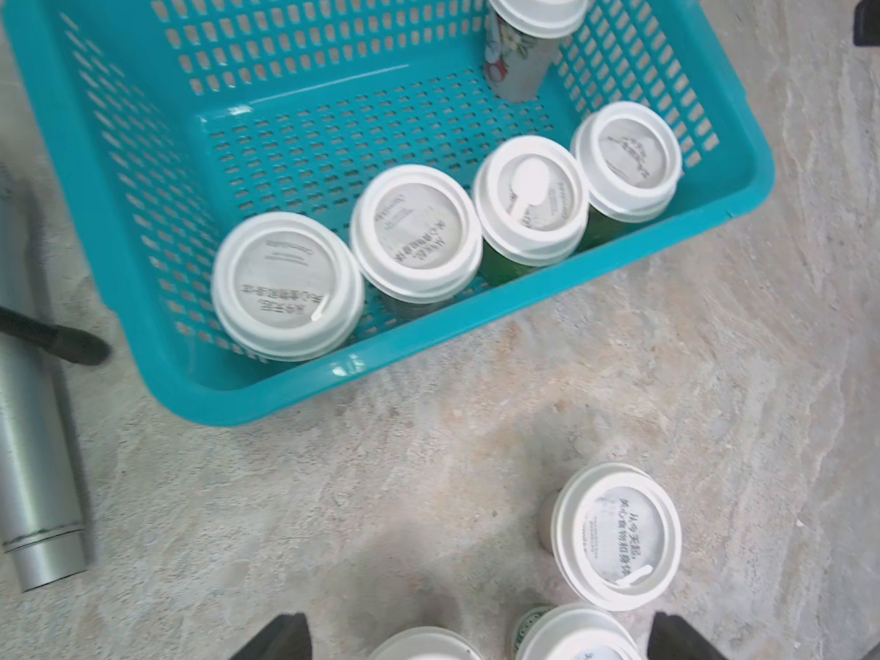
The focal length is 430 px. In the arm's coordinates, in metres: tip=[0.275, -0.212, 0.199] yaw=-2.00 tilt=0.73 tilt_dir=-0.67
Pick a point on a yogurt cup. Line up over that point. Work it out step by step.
Yogurt cup: at (610, 521)
Going straight down, the gripper lands at: (422, 541)
Offset right in the picture ≈ 0.095 m
Offset up in the picture ≈ 0.013 m
Picture right, in the arm's axes = (cos(yaw), sin(yaw)) = (cos(-2.00), sin(-2.00)) = (-0.416, -0.909)
Picture up, in the arm's axes = (-sin(yaw), cos(yaw)) = (0.909, -0.416)
Move = offset right × picture right + offset up × picture up = 0.095 × (-0.416, -0.909) + 0.013 × (0.909, -0.416) = (-0.028, -0.092) m
Target = tip + move = (0.275, -0.212) + (-0.028, -0.092) = (0.247, -0.304) m
Length of the move = √((-0.028)² + (-0.092)²) = 0.096 m
Lined up before moving (within 0.02 m)? 0.096 ≥ 0.02, so no
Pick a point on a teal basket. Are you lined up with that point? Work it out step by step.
Teal basket: at (222, 106)
Going straight down, the gripper lands at: (422, 541)
Offset right in the picture ≈ -0.147 m
Offset up in the picture ≈ 0.273 m
Picture right, in the arm's axes = (cos(yaw), sin(yaw)) = (cos(-2.00), sin(-2.00)) = (-0.416, -0.909)
Picture up, in the arm's axes = (-sin(yaw), cos(yaw)) = (0.909, -0.416)
Move = offset right × picture right + offset up × picture up = -0.147 × (-0.416, -0.909) + 0.273 × (0.909, -0.416) = (0.309, 0.020) m
Target = tip + move = (0.275, -0.212) + (0.309, 0.020) = (0.584, -0.192) m
Length of the move = √(0.309² + 0.020²) = 0.310 m
Lined up (within 0.02 m)? 0.310 ≥ 0.02, so no
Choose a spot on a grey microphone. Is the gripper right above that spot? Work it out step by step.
Grey microphone: at (6, 399)
Going straight down, the gripper lands at: (422, 541)
Offset right in the picture ≈ -0.217 m
Offset up in the picture ≈ 0.072 m
Picture right, in the arm's axes = (cos(yaw), sin(yaw)) = (cos(-2.00), sin(-2.00)) = (-0.416, -0.909)
Picture up, in the arm's axes = (-sin(yaw), cos(yaw)) = (0.909, -0.416)
Move = offset right × picture right + offset up × picture up = -0.217 × (-0.416, -0.909) + 0.072 × (0.909, -0.416) = (0.156, 0.167) m
Target = tip + move = (0.275, -0.212) + (0.156, 0.167) = (0.431, -0.045) m
Length of the move = √(0.156² + 0.167²) = 0.229 m
Lined up (within 0.02 m)? 0.229 ≥ 0.02, so no
